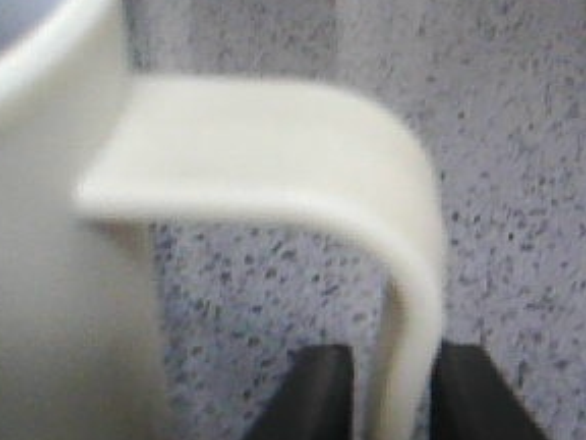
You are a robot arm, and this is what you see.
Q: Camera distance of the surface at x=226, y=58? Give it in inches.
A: Its depth is about 10.6in.
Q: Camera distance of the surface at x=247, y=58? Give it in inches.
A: Its depth is about 10.5in.
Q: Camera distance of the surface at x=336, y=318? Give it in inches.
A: Its depth is about 7.3in.
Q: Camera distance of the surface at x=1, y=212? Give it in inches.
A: Its depth is about 2.7in.
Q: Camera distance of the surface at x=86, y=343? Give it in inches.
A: Its depth is about 3.3in.
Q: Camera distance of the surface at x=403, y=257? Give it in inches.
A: Its depth is about 3.1in.
